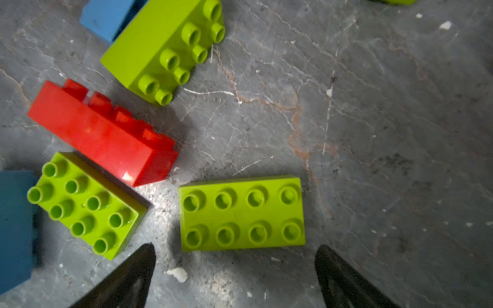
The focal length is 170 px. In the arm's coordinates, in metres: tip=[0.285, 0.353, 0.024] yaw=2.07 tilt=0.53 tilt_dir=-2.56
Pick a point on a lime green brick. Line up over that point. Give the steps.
Lime green brick: at (81, 200)
Spot straight below the gripper: (235, 241)
Gap right in the image ≈ -0.093 m
Gap up in the image ≈ 0.026 m
Image right, in the arm's axes = (cos(yaw), sin(yaw)) = (cos(2.07), sin(2.07)) = (-0.479, 0.878)
Image up, in the arm's axes = (-sin(yaw), cos(yaw)) = (-0.878, -0.479)
Move = gap right × image right + gap up × image up = -0.093 × (-0.479, 0.878) + 0.026 × (-0.878, -0.479) = (0.022, -0.094) m
New position = tip + move = (0.285, 0.353) + (0.022, -0.094) = (0.307, 0.259) m
Distance to move = √(0.022² + (-0.094)²) = 0.097 m
Lined up before the move (within 0.02 m)? 0.097 ≥ 0.02, so no
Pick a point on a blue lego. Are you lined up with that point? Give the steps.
Blue lego: at (106, 16)
Spot straight below the gripper: (235, 241)
Gap right in the image ≈ -0.059 m
Gap up in the image ≈ 0.111 m
Image right, in the arm's axes = (cos(yaw), sin(yaw)) = (cos(2.07), sin(2.07)) = (-0.479, 0.878)
Image up, in the arm's axes = (-sin(yaw), cos(yaw)) = (-0.878, -0.479)
Move = gap right × image right + gap up × image up = -0.059 × (-0.479, 0.878) + 0.111 × (-0.878, -0.479) = (-0.069, -0.105) m
New position = tip + move = (0.285, 0.353) + (-0.069, -0.105) = (0.216, 0.248) m
Distance to move = √((-0.069)² + (-0.105)²) = 0.126 m
Lined up (within 0.02 m)? 0.126 ≥ 0.02, so no
